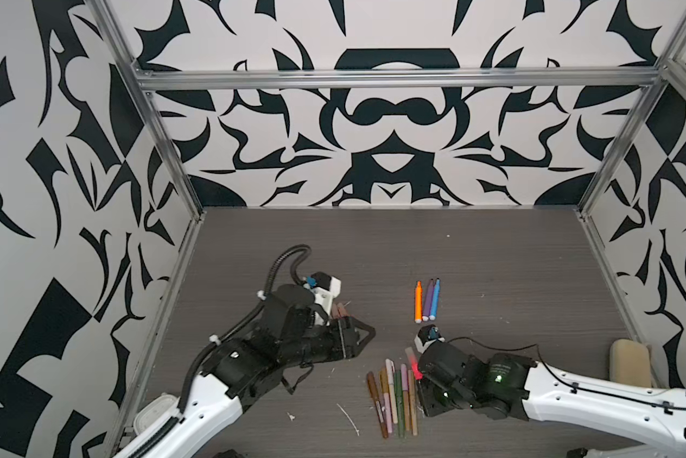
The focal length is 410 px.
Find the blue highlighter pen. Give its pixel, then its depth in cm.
(436, 293), 102.9 cm
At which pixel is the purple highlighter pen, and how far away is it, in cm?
(427, 301), 101.6 cm
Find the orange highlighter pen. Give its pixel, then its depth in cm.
(418, 286), 104.6 cm
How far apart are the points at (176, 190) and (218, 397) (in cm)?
86.2
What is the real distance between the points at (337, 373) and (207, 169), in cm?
69.6
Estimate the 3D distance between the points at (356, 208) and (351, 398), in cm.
58.0
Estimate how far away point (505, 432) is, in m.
0.829
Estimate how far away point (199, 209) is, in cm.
126.2
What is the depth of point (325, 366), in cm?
91.8
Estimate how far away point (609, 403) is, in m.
0.484
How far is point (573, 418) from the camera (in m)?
0.514
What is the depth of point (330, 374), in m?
0.908
